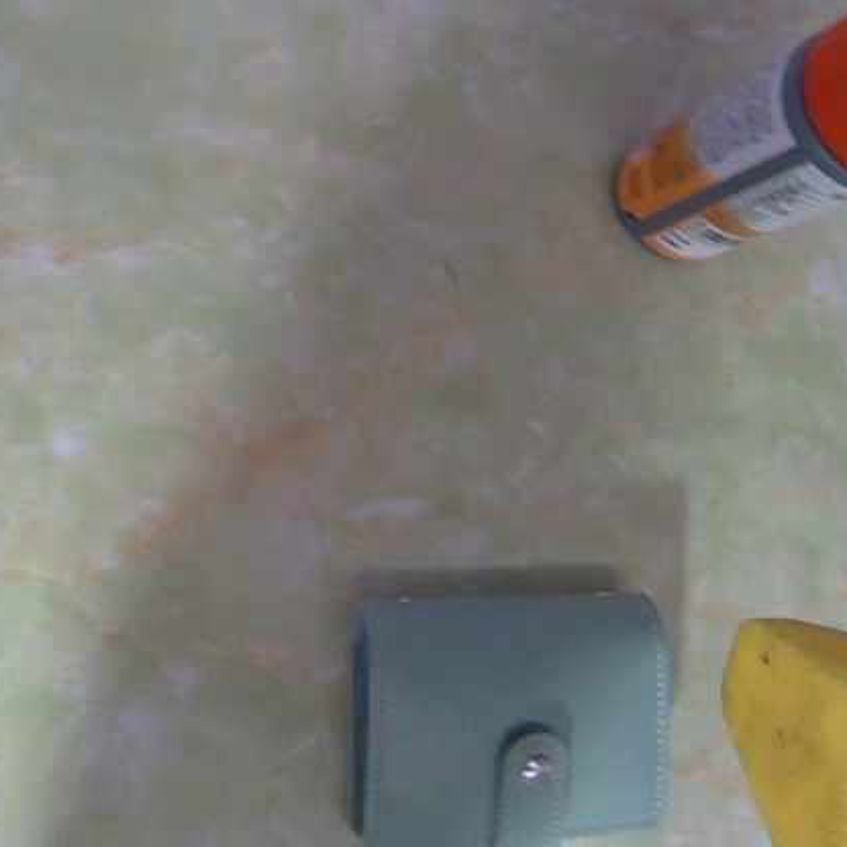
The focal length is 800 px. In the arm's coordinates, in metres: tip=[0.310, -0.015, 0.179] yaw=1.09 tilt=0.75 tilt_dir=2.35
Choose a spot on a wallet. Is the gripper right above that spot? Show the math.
Wallet: at (509, 717)
Spot straight below the gripper: (182, 549)
Gap right in the picture: about 0.099 m
Gap up in the picture: about -0.050 m
Picture right, in the arm's axes = (cos(yaw), sin(yaw)) = (cos(1.09), sin(1.09)) = (0.462, 0.887)
Picture up, in the arm's axes = (-sin(yaw), cos(yaw)) = (-0.887, 0.462)
Move = gap right * picture right + gap up * picture up = 0.099 * (0.462, 0.887) + (-0.050) * (-0.887, 0.462) = (0.090, 0.065) m
New position = tip + move = (0.310, -0.015) + (0.090, 0.065) = (0.400, 0.050) m
Distance to move = sqrt(0.090^2 + 0.065^2) = 0.111 m
Lined up (within 0.02 m)? 0.111 >= 0.02, so no
